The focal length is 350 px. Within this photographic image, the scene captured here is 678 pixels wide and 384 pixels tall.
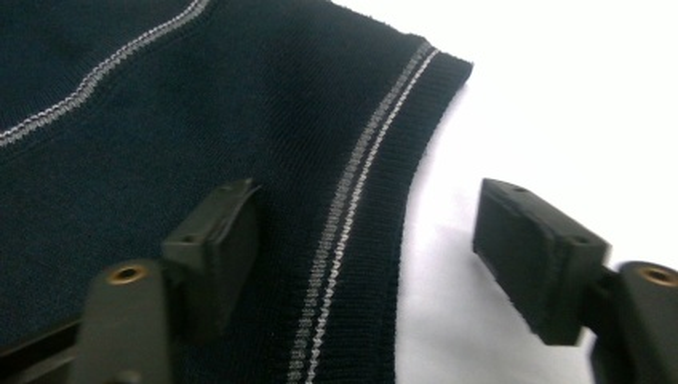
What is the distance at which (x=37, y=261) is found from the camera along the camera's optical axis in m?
0.099

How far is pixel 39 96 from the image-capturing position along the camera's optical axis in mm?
141

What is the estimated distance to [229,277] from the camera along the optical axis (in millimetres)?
76

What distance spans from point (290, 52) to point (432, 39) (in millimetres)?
65

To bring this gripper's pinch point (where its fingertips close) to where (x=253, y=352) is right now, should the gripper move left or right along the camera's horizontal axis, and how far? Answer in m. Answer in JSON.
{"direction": "left", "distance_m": 0.030}

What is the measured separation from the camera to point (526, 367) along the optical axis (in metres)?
0.099

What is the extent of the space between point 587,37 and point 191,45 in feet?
0.587

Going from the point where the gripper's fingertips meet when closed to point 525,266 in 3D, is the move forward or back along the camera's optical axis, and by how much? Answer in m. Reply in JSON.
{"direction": "back", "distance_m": 0.036}

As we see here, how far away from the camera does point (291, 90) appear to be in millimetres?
134

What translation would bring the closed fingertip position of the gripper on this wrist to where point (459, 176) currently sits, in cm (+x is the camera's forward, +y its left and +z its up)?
(1.4, -3.5, 1.2)

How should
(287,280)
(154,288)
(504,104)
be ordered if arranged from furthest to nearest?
(504,104)
(287,280)
(154,288)

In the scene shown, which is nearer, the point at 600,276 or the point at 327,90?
the point at 600,276

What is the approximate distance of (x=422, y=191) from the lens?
12.5cm

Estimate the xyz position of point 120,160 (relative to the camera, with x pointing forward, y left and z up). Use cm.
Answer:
(12.0, 7.6, 1.1)

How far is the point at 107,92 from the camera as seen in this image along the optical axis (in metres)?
0.140

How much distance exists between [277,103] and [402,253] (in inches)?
2.80

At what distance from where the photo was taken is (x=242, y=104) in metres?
0.134

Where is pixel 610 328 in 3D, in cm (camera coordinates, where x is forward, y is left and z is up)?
(6.1, -4.8, -2.4)

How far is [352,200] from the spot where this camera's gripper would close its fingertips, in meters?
0.013

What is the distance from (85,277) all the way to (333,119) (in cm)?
8.9

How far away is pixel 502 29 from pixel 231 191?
0.143 meters

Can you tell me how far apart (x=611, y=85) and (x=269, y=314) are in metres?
0.157

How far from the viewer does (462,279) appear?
10.9 centimetres

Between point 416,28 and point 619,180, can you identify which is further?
point 416,28

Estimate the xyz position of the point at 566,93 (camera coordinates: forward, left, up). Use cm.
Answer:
(14.0, -9.3, 4.0)

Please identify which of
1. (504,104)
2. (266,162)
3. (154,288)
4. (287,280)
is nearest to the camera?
(154,288)

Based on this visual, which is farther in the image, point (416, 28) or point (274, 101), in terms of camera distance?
point (416, 28)
